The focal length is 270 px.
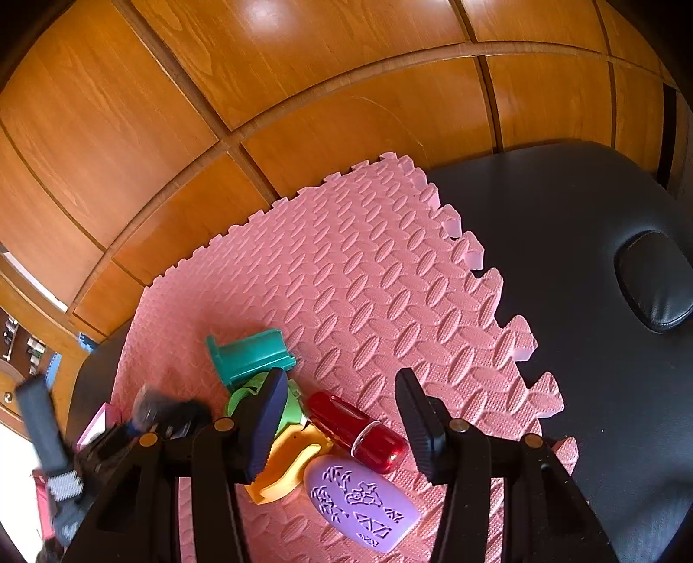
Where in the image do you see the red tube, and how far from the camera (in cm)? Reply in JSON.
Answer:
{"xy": [360, 429], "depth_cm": 13.7}

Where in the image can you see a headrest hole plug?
(654, 282)

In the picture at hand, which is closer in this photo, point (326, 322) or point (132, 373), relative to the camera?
point (326, 322)

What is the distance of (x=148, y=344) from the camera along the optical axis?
13.30 inches

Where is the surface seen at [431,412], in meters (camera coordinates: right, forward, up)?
(0.031, 0.083, -0.038)

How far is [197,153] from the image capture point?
0.307 meters

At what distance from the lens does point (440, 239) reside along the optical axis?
8.71 inches

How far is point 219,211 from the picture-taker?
15.49 inches

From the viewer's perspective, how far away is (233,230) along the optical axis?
405mm

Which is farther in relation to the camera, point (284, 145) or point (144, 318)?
point (144, 318)

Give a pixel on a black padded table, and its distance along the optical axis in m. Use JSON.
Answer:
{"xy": [563, 260], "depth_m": 0.162}

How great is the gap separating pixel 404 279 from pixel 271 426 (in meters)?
0.161

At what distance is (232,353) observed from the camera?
7.30 inches

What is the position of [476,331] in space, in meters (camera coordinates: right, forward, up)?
(0.093, 0.166, -0.020)

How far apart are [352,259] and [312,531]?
230 mm

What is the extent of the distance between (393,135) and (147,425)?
17.60 inches

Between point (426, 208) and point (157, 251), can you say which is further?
point (157, 251)

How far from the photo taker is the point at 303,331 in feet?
0.744

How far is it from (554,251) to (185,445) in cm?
26.8

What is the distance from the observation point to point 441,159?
14.01 inches
